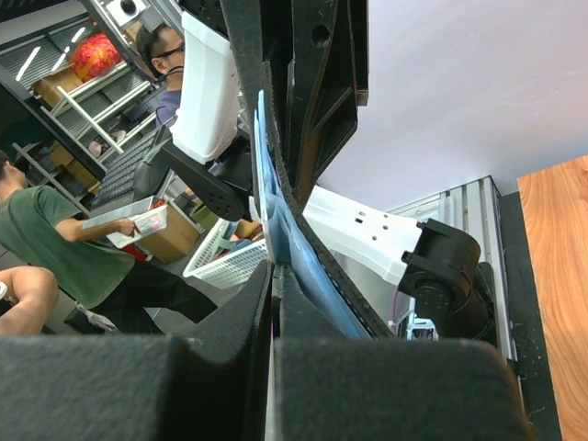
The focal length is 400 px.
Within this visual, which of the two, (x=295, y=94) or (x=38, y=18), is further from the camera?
(x=38, y=18)

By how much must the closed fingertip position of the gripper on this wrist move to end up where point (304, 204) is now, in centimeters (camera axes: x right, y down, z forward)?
(1.2, -2.7, 4.8)

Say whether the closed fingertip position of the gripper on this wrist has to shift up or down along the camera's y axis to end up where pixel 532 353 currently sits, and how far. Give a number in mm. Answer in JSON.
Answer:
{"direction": "down", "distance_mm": 128}

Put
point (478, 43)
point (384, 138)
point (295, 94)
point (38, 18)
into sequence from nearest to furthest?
point (295, 94)
point (478, 43)
point (384, 138)
point (38, 18)

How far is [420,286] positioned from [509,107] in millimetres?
366

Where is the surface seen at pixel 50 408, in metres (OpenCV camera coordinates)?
(-0.019, 0.015, 0.030)

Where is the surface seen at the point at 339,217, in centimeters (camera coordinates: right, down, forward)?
(5.1, -0.4, 44.6)

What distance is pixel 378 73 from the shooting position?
2.072 feet

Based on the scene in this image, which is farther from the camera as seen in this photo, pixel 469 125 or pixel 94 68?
pixel 94 68

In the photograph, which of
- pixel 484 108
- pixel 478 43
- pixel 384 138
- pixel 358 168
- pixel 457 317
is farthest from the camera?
pixel 358 168

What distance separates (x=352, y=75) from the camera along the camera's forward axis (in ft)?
0.687

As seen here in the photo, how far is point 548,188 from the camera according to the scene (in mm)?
578

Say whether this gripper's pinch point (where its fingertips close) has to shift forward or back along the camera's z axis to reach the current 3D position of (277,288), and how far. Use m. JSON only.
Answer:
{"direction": "back", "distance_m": 0.037}

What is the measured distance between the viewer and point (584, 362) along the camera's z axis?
38.0 cm

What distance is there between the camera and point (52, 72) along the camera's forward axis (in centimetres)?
388.3

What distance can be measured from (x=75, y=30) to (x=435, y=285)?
494.6 centimetres

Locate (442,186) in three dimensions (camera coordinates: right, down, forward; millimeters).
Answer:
(271, -61, 722)

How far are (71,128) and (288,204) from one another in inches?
178.60

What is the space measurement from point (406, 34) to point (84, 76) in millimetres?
4291

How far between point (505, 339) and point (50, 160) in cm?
460.1

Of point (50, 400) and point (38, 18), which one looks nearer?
point (50, 400)

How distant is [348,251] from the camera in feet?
1.489

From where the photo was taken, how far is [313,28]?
174mm

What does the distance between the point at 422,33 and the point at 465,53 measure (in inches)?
2.73

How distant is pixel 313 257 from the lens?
0.123 m

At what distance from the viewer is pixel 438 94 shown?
0.621 m

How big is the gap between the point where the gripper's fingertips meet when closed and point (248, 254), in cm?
72.3
